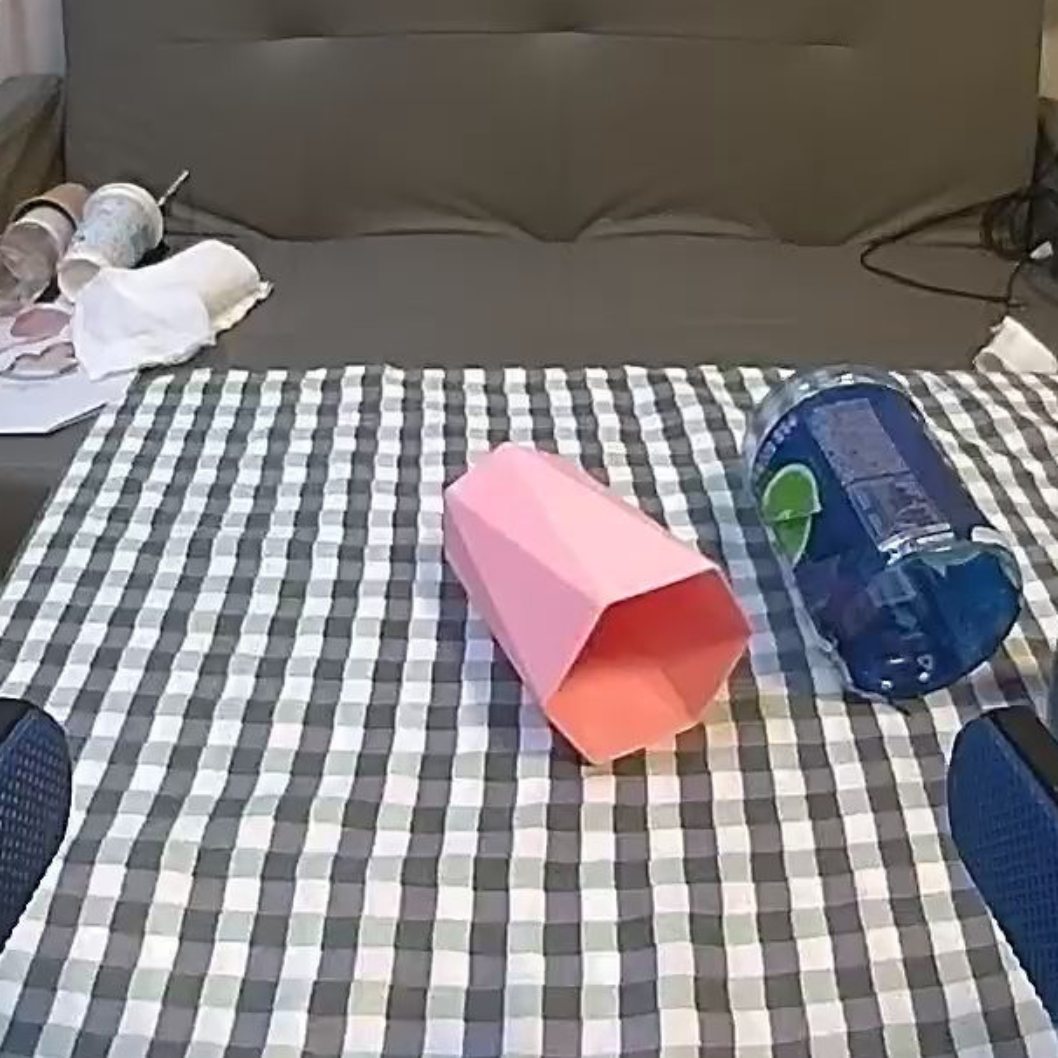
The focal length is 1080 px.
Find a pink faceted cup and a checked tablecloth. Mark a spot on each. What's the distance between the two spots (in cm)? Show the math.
Pink faceted cup: pixel (597, 601), depth ≈ 27.6 cm
Checked tablecloth: pixel (372, 959), depth ≈ 24.1 cm
Offset in the image plane ≈ 10.4 cm
Depth offset = 27.6 - 24.1 = 3.5 cm
Total distance = √(offset in the image plane² + depth offset²) = √(10.4² + 3.5²) = 11.0 cm
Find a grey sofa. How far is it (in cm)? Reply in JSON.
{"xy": [547, 86], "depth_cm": 114.4}
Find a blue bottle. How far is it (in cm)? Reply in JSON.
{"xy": [877, 531], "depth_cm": 30.2}
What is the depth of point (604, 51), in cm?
113.1
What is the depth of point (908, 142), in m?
1.16
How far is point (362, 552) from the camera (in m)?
0.39
